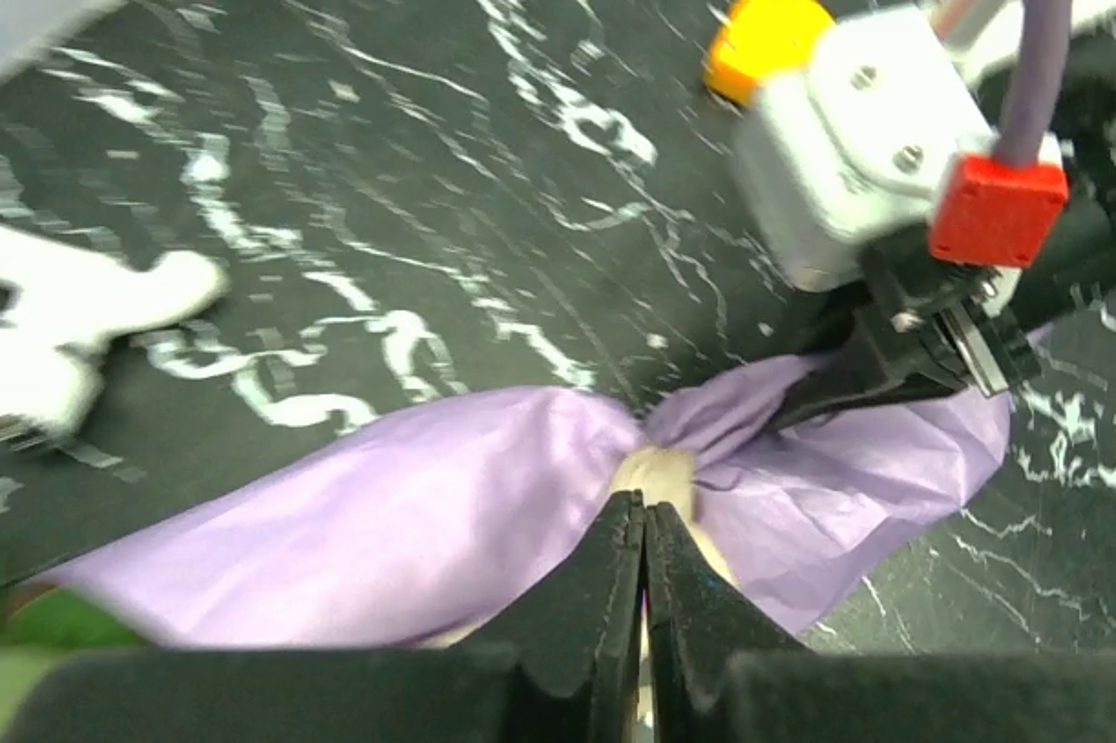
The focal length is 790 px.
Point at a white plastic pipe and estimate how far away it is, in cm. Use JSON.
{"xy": [10, 386], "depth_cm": 24.3}
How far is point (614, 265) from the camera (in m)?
0.334
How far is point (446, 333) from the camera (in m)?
0.311
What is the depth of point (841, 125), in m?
0.154
